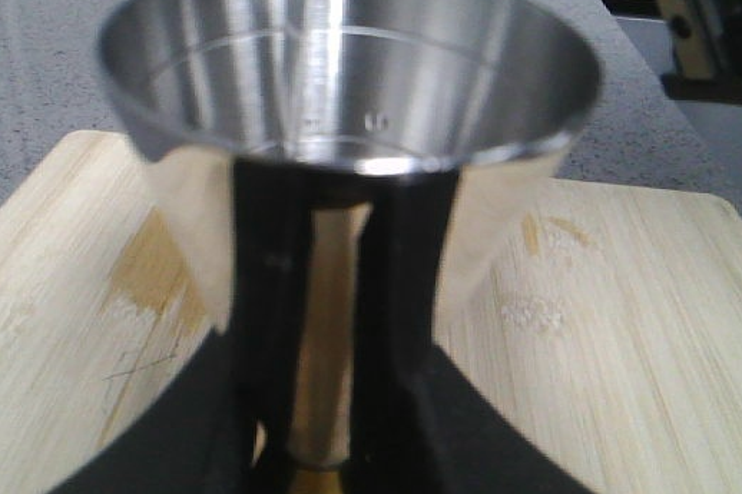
<question>Estimate the straight-line distance from the gripper tips to the pale wooden board at (616, 332).
1: 138 millimeters
2: 74 millimeters</question>
<answer>1</answer>
